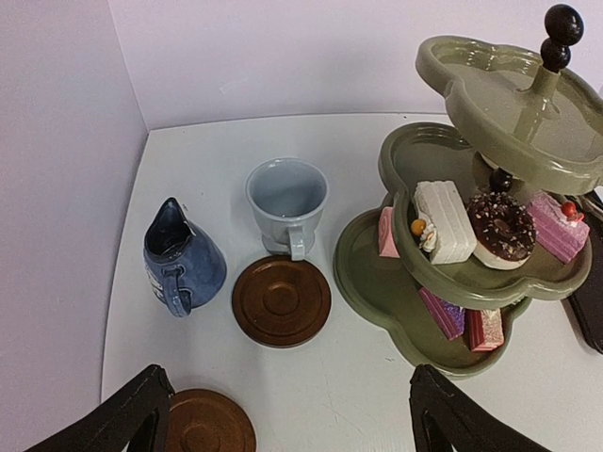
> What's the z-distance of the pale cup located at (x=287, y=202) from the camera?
The depth is 377 millimetres.
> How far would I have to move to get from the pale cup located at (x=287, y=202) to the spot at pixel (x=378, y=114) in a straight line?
It comes to 313 millimetres.
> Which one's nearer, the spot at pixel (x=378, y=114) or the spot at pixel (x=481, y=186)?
It looks like the spot at pixel (x=481, y=186) is nearer.
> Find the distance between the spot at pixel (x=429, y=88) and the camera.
The camera is 567 millimetres from the spot at pixel (x=429, y=88).
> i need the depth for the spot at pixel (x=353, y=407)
281 millimetres or so.
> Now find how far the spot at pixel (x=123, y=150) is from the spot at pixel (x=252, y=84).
Looks like 244 millimetres.
